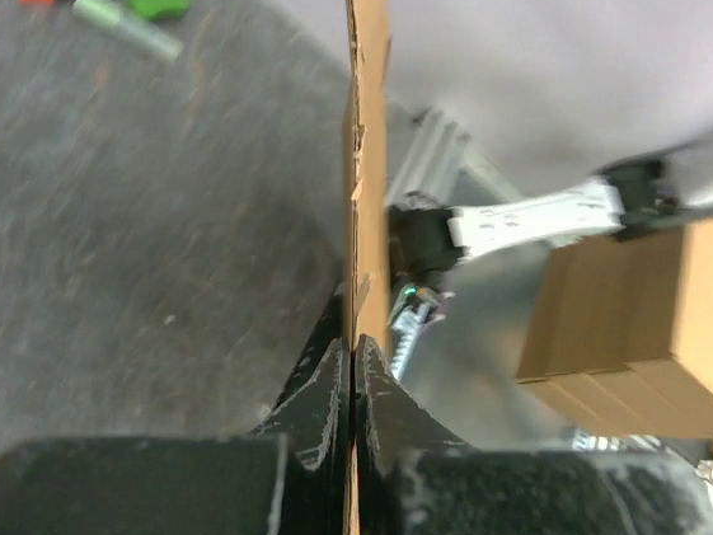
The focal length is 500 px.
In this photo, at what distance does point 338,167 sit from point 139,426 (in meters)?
0.413

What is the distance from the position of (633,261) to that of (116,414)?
0.647 m

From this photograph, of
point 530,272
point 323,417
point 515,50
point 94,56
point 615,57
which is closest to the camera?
point 323,417

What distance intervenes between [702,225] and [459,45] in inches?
15.70

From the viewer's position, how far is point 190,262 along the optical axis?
0.562 metres

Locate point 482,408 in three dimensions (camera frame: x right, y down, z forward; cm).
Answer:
(18.3, 20.5, 71.6)

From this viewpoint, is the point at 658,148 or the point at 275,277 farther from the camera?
the point at 658,148

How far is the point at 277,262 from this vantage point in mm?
615

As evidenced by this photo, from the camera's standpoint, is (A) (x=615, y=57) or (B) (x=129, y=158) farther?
(A) (x=615, y=57)

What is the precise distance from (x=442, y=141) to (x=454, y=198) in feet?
0.322

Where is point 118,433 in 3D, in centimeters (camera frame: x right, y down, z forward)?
(-23.3, 16.3, 48.2)

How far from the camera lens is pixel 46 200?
0.505 metres

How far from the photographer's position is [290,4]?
72.8cm

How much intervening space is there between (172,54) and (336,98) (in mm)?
230

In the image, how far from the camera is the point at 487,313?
0.769m

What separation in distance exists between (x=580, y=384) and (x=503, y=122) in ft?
1.351

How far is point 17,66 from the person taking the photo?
52.3 centimetres

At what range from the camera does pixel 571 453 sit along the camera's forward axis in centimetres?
3.4

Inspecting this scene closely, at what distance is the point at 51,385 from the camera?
464 mm

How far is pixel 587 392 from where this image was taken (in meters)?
0.661

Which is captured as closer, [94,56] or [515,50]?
[94,56]

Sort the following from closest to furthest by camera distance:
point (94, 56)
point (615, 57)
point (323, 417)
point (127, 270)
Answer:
point (323, 417), point (127, 270), point (94, 56), point (615, 57)

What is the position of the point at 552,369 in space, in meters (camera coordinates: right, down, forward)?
(0.273, 0.142, 0.687)
